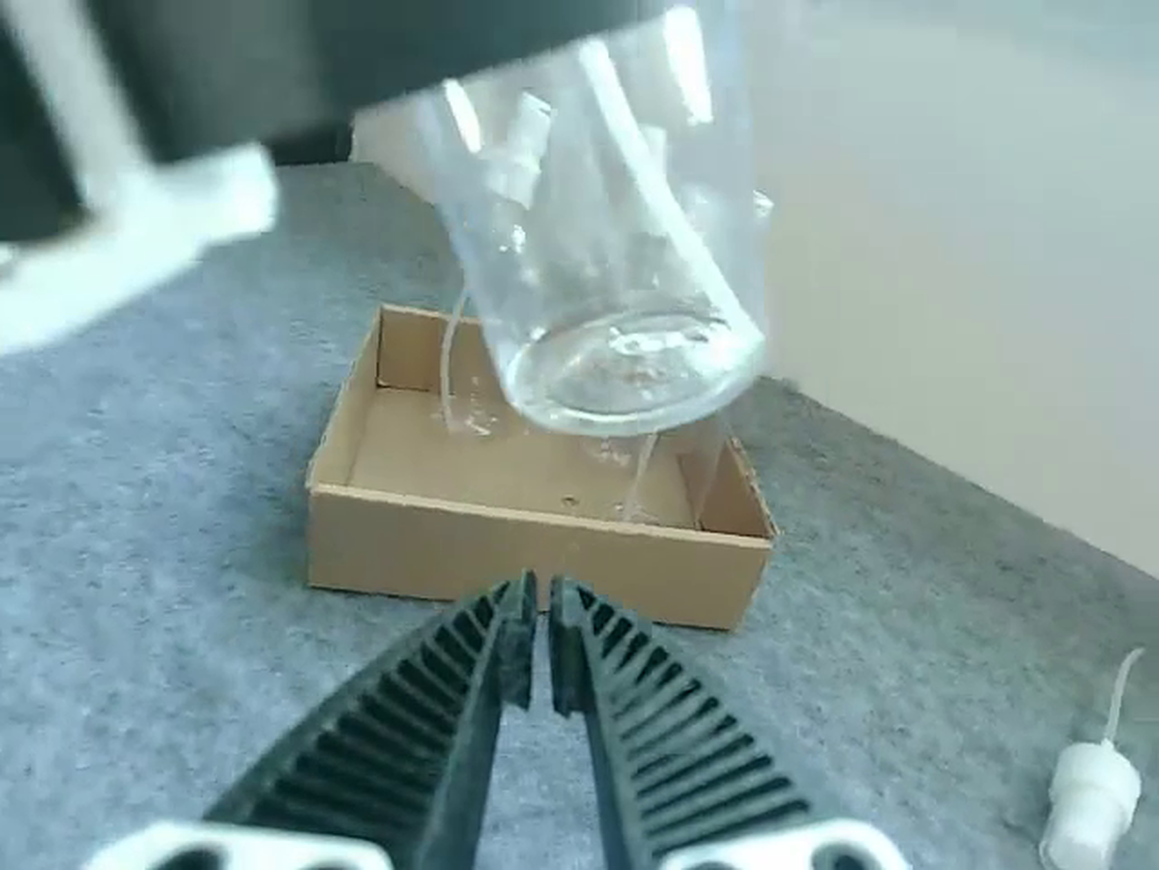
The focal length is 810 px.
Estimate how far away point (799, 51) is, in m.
0.440
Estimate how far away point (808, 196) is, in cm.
46.0
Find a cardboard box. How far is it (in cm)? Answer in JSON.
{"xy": [424, 512], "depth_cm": 25.3}
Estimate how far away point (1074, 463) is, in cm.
40.7
